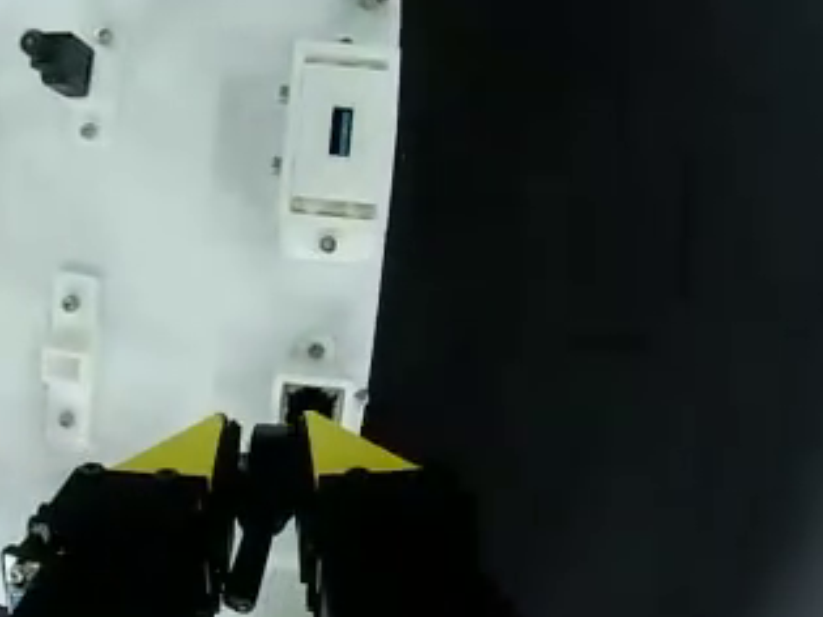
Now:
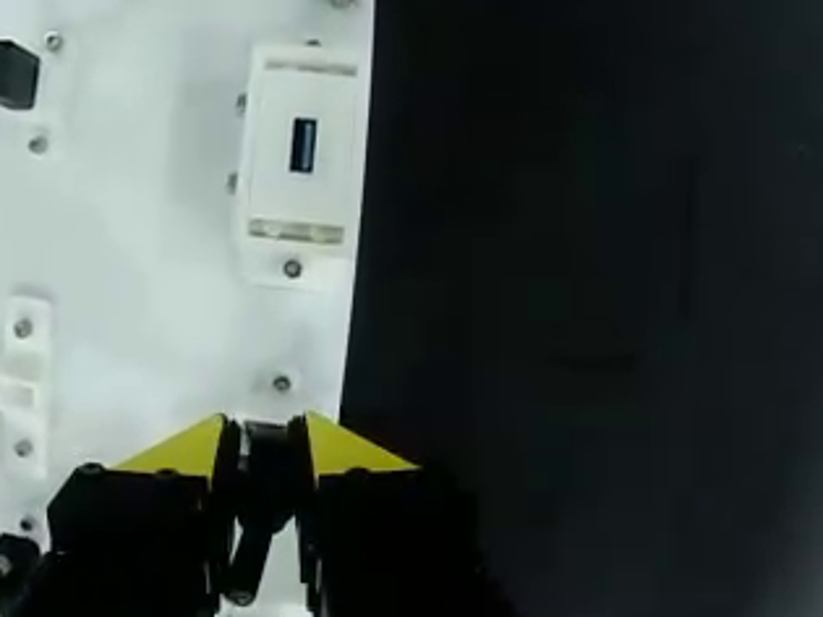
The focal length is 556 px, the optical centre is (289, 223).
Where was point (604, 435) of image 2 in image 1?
[610, 405]
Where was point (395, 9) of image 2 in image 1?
[419, 12]
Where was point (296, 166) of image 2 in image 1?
[335, 149]
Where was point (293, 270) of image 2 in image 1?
[329, 245]
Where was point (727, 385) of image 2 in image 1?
[725, 362]
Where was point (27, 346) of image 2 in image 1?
[74, 320]
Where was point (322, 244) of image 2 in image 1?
[356, 220]
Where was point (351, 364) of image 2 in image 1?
[379, 335]
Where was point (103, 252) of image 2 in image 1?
[150, 231]
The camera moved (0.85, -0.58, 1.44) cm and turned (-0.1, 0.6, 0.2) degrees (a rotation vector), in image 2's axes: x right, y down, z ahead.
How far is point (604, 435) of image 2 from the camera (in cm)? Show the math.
In image 1: (610, 405)
Lens distortion: too large to triangulate
Depth by eye: about 14.8 cm
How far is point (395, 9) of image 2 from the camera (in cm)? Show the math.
In image 1: (419, 12)
Lens distortion: too large to triangulate
Depth by eye: about 15.2 cm
